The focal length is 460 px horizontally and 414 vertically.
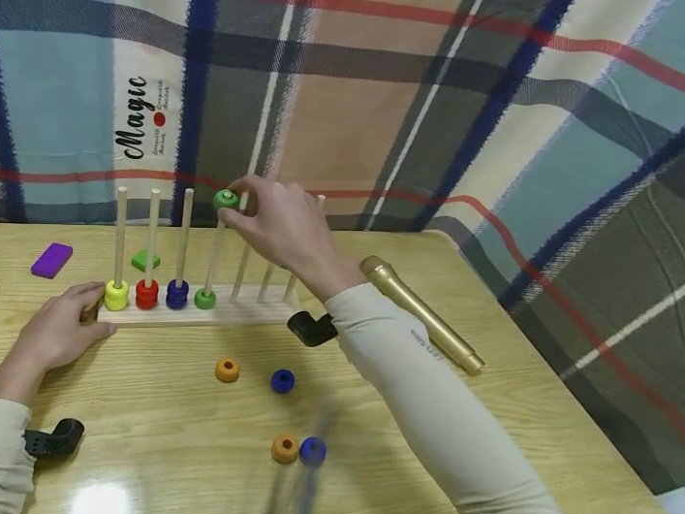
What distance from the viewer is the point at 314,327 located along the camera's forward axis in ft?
1.465

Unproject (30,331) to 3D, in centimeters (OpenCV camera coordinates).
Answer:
(-32.7, 8.9, 44.1)

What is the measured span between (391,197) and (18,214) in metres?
0.604

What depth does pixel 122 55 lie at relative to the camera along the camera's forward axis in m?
0.524

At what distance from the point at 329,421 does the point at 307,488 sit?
0.083 m

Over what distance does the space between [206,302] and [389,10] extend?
0.465 m

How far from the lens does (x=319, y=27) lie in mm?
544

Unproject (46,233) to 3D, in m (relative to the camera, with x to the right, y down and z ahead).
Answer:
(-0.434, -0.036, 0.614)

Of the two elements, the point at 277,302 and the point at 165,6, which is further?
the point at 277,302

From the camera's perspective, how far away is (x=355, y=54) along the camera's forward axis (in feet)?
1.937

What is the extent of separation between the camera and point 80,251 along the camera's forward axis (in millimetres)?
613

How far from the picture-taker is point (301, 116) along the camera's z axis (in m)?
0.631

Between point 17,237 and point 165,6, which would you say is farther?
point 17,237

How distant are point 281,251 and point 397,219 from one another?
0.476 m

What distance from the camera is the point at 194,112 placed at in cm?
59.1

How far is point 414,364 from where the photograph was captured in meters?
0.388

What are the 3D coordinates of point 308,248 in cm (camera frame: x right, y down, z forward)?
(-3.0, -0.9, 41.3)

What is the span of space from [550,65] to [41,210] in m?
0.737

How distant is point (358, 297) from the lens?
0.411 m

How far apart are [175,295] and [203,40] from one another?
0.350 m
